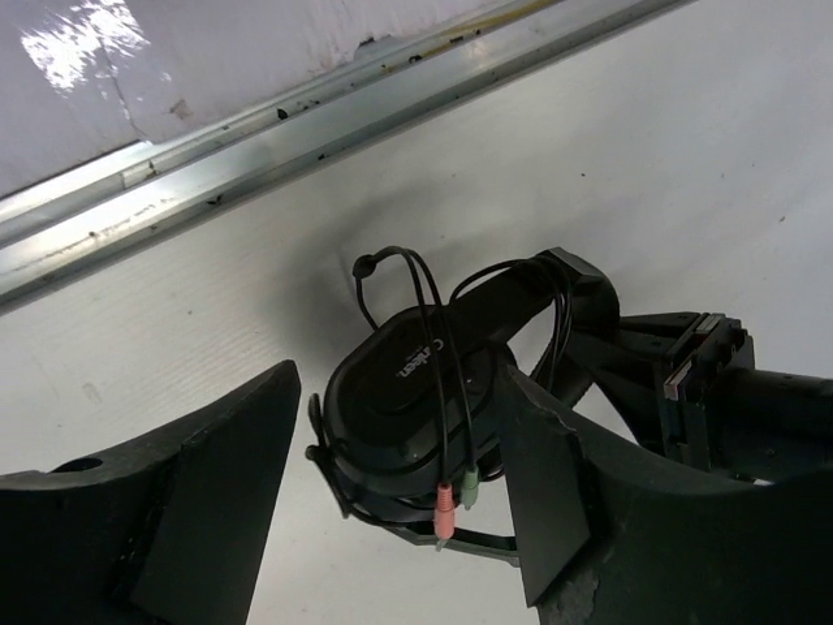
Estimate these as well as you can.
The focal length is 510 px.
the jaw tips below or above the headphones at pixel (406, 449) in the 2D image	above
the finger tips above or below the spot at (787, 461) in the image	above
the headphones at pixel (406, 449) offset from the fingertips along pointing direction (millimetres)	6
